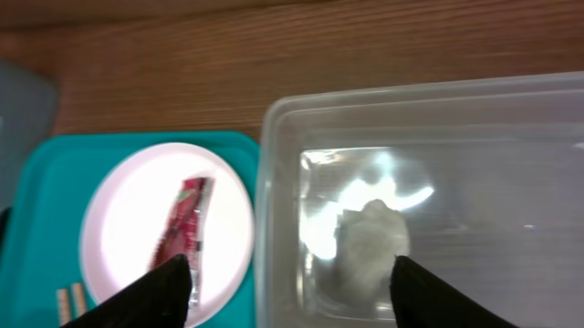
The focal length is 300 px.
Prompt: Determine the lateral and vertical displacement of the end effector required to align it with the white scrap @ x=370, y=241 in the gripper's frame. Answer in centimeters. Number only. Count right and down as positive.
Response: 7.5, 11.0

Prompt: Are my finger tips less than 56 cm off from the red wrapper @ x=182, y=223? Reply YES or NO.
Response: YES

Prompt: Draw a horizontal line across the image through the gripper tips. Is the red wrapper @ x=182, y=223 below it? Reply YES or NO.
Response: NO

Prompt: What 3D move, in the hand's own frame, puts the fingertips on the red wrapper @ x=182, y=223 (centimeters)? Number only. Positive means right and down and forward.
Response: -11.0, 11.0, 17.6

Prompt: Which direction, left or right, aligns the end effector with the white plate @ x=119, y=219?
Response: left

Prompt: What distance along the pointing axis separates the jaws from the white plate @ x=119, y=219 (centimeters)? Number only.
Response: 19.1

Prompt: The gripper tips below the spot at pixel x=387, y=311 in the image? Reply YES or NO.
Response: NO

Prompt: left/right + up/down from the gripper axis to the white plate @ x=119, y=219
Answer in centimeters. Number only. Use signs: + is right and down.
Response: -18.5, 11.7

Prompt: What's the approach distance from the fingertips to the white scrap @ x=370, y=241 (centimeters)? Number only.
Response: 14.9

